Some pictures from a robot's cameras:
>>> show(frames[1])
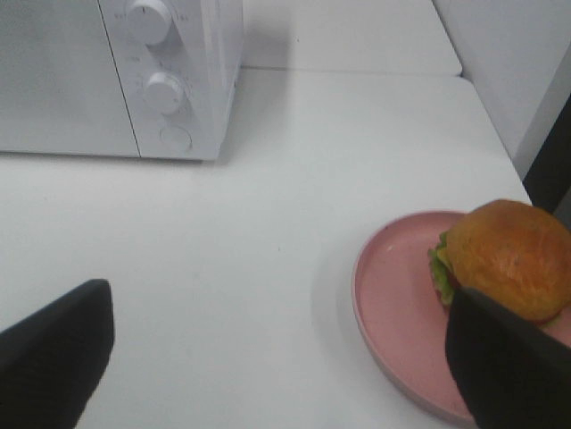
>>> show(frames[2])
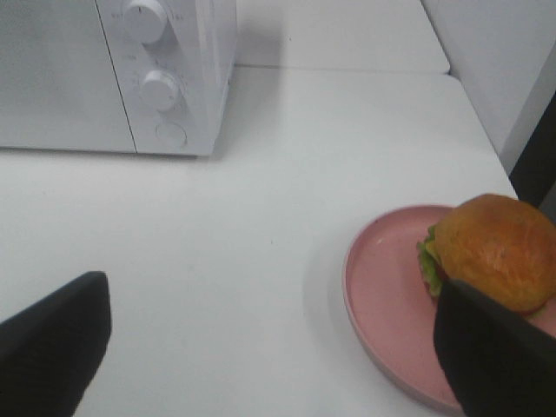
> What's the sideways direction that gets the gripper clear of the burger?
left
